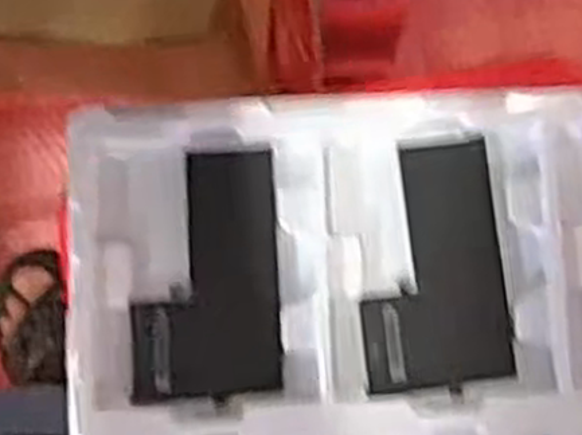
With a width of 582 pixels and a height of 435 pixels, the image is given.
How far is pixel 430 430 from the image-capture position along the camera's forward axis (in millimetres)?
455

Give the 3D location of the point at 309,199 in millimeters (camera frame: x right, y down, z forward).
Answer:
(8, -8, 462)

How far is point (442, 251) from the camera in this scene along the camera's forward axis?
0.465 meters

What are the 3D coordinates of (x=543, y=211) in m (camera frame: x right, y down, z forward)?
(0.112, -0.003, 0.462)

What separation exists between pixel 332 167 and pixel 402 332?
0.258 feet

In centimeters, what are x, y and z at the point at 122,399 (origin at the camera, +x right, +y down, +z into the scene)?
(-7.2, 7.8, 45.5)

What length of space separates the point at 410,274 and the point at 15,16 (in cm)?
33.3

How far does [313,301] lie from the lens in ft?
1.501

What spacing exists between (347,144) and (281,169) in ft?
0.103

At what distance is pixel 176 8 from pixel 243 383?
0.870 ft

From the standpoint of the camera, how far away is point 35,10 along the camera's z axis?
0.664 m

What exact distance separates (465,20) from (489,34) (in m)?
0.027

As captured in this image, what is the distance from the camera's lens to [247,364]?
0.459 meters

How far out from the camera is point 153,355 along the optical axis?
459 mm

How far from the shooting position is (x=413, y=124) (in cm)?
46.5

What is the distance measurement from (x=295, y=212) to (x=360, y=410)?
0.090 meters

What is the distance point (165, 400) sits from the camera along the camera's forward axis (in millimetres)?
457

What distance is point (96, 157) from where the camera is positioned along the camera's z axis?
462mm
